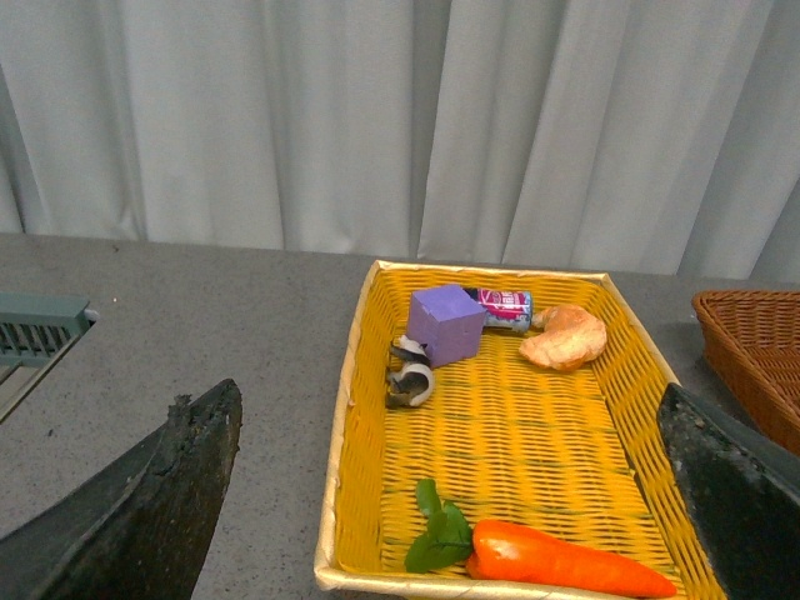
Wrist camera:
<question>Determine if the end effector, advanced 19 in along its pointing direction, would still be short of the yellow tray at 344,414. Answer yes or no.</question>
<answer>no</answer>
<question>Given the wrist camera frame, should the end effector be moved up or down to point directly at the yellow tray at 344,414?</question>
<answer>down</answer>
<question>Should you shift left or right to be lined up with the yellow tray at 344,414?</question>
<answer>left</answer>
